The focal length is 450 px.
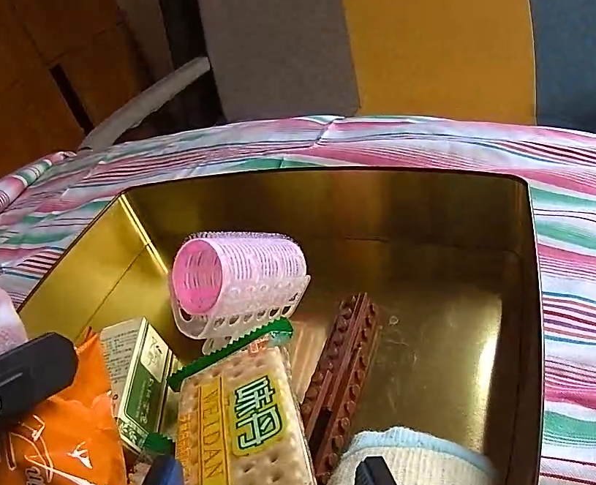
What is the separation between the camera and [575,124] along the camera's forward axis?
0.74 meters

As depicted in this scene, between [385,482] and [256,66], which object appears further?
[256,66]

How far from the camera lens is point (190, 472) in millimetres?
128

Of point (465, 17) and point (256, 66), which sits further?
point (256, 66)

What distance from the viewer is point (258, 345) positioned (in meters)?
0.17

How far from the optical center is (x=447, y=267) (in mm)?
244

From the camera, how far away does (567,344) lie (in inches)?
7.46

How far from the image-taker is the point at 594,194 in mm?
269

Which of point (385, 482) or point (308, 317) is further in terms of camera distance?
point (308, 317)

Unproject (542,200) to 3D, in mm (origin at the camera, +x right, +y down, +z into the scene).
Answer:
(166, -37, 276)

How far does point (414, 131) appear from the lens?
38.4 cm

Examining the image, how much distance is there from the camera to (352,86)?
0.94 meters

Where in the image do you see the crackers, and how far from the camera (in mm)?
[242,449], 129 mm

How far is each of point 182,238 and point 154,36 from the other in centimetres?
137.8

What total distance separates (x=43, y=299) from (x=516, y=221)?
0.928 feet

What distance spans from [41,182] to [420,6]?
753mm

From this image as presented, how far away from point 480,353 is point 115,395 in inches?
6.65

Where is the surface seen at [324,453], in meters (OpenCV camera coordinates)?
(0.010, 0.074, 0.146)
